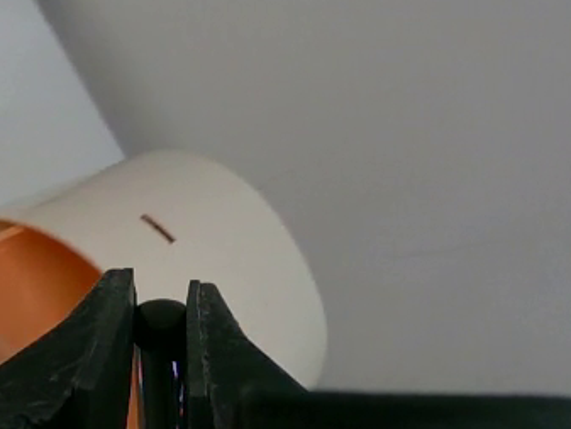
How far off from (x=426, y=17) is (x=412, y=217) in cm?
19.0

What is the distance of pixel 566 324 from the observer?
652 mm

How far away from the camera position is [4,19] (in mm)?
662

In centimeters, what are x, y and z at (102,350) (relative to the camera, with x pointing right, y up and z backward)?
(-2.7, -2.0, -9.7)

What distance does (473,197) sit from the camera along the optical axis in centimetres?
65.0

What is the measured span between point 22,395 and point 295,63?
0.62 m

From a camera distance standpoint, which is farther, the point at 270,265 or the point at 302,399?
the point at 270,265

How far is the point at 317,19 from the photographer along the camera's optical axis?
25.61 inches

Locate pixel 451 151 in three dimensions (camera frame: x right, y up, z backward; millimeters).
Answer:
(151, 58, -644)

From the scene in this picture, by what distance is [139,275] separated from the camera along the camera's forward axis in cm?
31.1

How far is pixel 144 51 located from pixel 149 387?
2.156 feet

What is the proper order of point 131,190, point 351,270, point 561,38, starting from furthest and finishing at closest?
point 351,270 → point 561,38 → point 131,190

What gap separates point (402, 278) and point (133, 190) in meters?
0.40

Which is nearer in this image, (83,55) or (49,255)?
(49,255)

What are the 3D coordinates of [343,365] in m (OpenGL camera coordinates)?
(0.063, -0.171, -0.773)

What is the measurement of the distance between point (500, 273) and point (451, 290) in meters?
0.05

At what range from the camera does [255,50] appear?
0.69 meters

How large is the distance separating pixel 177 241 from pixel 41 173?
328 mm

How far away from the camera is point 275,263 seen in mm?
412

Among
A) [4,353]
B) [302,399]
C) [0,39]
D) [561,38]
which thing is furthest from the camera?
[0,39]

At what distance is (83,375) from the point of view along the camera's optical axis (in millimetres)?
86

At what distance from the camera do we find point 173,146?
76.4cm

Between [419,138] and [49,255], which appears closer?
[49,255]
